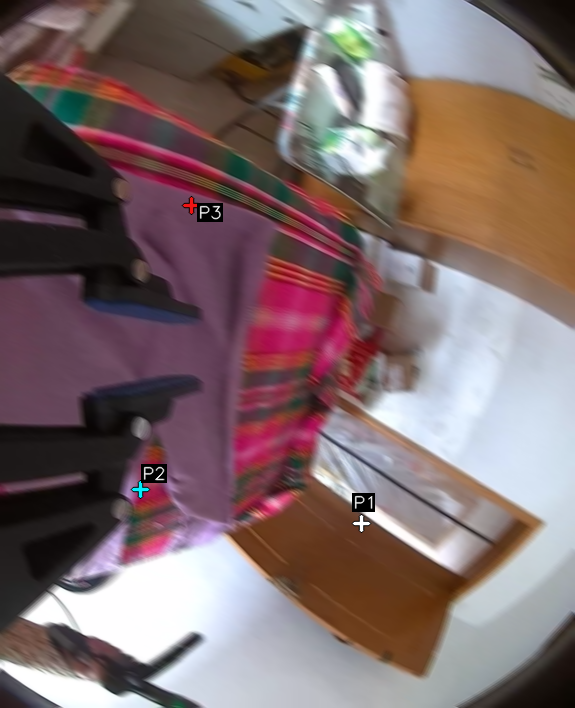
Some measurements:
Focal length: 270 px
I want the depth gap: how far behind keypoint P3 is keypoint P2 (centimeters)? about 11.7 centimetres
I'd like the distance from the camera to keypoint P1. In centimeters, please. about 160.8 centimetres
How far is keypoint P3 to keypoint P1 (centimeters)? about 211.7 centimetres
